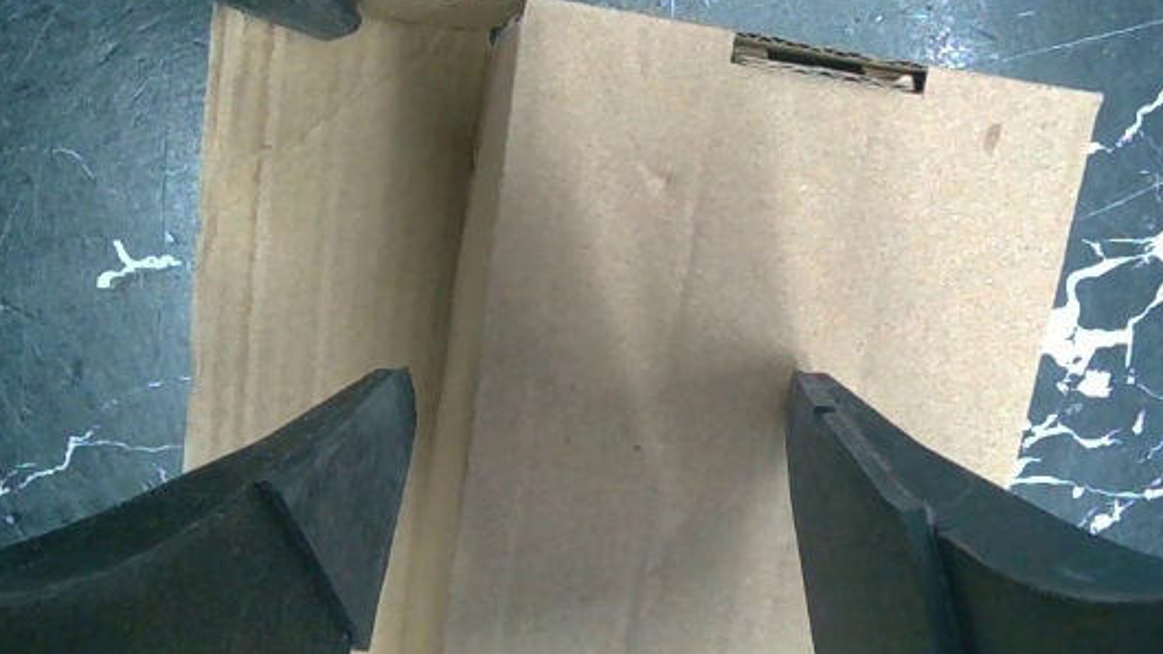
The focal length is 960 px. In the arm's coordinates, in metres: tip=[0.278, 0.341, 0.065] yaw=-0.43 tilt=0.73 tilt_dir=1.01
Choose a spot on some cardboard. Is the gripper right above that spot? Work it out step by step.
Cardboard: pixel (740, 213)
Going straight down, the gripper lands at: (592, 392)
Gap right in the picture ≈ 0.022 m
Gap up in the picture ≈ 0.028 m
Picture right, in the arm's axes = (cos(yaw), sin(yaw)) = (cos(-0.43), sin(-0.43)) = (0.909, -0.417)
Picture up, in the arm's axes = (-sin(yaw), cos(yaw)) = (0.417, 0.909)
Move = gap right × picture right + gap up × picture up = 0.022 × (0.909, -0.417) + 0.028 × (0.417, 0.909) = (0.032, 0.016) m
New position = tip + move = (0.278, 0.341) + (0.032, 0.016) = (0.310, 0.357) m
Length of the move = √(0.032² + 0.016²) = 0.036 m
Lined up (within 0.02 m)? 0.036 ≥ 0.02, so no
